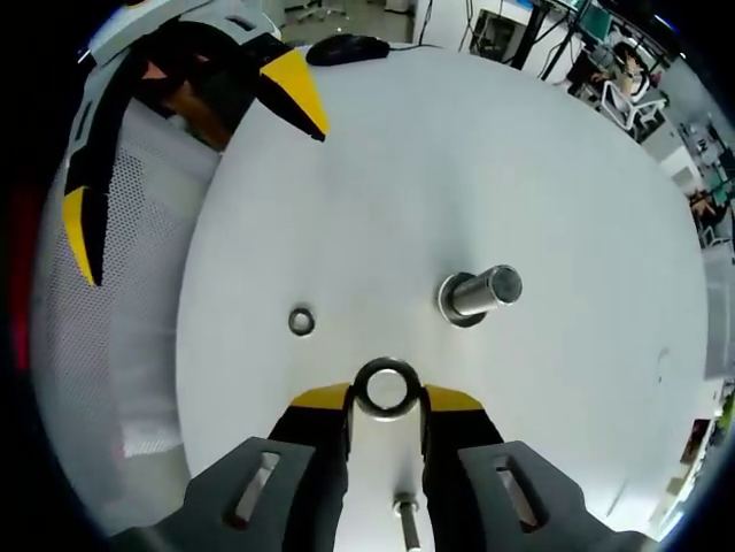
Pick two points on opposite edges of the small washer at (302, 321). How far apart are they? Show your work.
True size ≈ 1.9 cm
Endpoints: (302, 307), (302, 336)
Apparent size = 336 − 307 = 29 px
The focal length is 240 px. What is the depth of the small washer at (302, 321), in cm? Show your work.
Distance = focal length × true size ÷ apparent size = 240 × 1.9 ÷ 29 = 15.7 cm
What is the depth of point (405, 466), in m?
0.129
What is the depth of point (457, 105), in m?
0.194
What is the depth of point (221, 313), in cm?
15.0
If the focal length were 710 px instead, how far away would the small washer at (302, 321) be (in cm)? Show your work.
Distance = focal length × true size ÷ apparent size = 710 × 1.9 ÷ 29 = 46.5 cm
